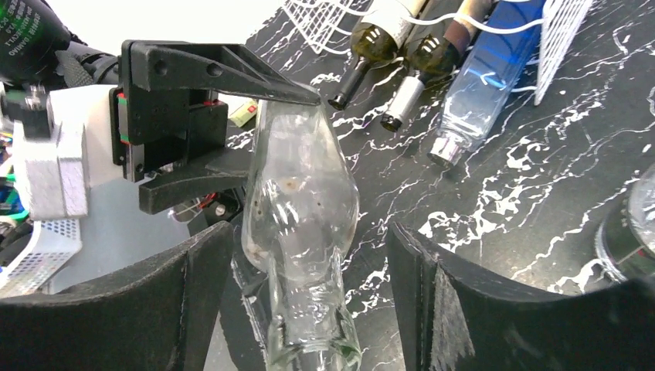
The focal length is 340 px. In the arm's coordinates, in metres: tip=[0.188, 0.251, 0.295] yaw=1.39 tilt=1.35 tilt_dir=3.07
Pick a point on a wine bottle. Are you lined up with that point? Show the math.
Wine bottle: at (381, 31)
Where the gripper would land if lowered straight down: (331, 241)
Error right in the picture ~ -0.003 m
Error up in the picture ~ 0.350 m
Picture right, in the arm's axes = (cos(yaw), sin(yaw)) = (cos(1.39), sin(1.39)) = (0.180, 0.984)
Picture up, in the arm's axes = (-sin(yaw), cos(yaw)) = (-0.984, 0.180)
Move = error right * picture right + error up * picture up = -0.003 * (0.180, 0.984) + 0.350 * (-0.984, 0.180) = (-0.345, 0.060) m
New position = tip + move = (0.188, 0.251) + (-0.345, 0.060) = (-0.157, 0.311) m
Length of the move = sqrt((-0.345)**2 + 0.060**2) = 0.350 m
Lined up (within 0.02 m)? 0.350 >= 0.02, so no
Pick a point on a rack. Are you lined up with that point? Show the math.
Rack: at (560, 17)
Where the gripper would land if lowered straight down: (331, 241)
Error right in the picture ~ 0.186 m
Error up in the picture ~ 0.257 m
Picture right, in the arm's axes = (cos(yaw), sin(yaw)) = (cos(1.39), sin(1.39)) = (0.180, 0.984)
Picture up, in the arm's axes = (-sin(yaw), cos(yaw)) = (-0.984, 0.180)
Move = error right * picture right + error up * picture up = 0.186 * (0.180, 0.984) + 0.257 * (-0.984, 0.180) = (-0.219, 0.229) m
New position = tip + move = (0.188, 0.251) + (-0.219, 0.229) = (-0.031, 0.480) m
Length of the move = sqrt((-0.219)**2 + 0.229**2) = 0.317 m
Lined up (within 0.02 m)? 0.317 >= 0.02, so no
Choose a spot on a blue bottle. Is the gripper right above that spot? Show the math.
Blue bottle: at (501, 52)
Where the gripper would land if lowered straight down: (331, 241)
Error right in the picture ~ 0.128 m
Error up in the picture ~ 0.247 m
Picture right, in the arm's axes = (cos(yaw), sin(yaw)) = (cos(1.39), sin(1.39)) = (0.180, 0.984)
Picture up, in the arm's axes = (-sin(yaw), cos(yaw)) = (-0.984, 0.180)
Move = error right * picture right + error up * picture up = 0.128 * (0.180, 0.984) + 0.247 * (-0.984, 0.180) = (-0.220, 0.170) m
New position = tip + move = (0.188, 0.251) + (-0.220, 0.170) = (-0.032, 0.421) m
Length of the move = sqrt((-0.220)**2 + 0.170**2) = 0.278 m
Lined up (within 0.02 m)? 0.278 >= 0.02, so no
